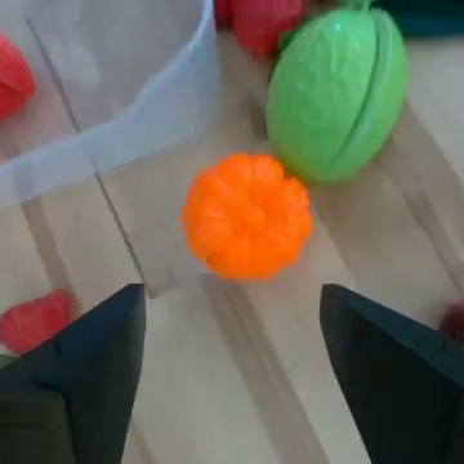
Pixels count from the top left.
[request] If this photo were placed immediately to the right of another photo, would the round lime-green toy fruit at (x=339, y=77) be closer to the join than to this photo's outer edge?
[reply] no
[request] Which side of the frame should the arm head for if it wants to touch the round lime-green toy fruit at (x=339, y=77): right or left?
[reply] right
[request] With a gradient filter shading the upper part of the frame, which of the round lime-green toy fruit at (x=339, y=77) or the orange bumpy ball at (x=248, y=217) receives heavier shading?
[reply] the round lime-green toy fruit
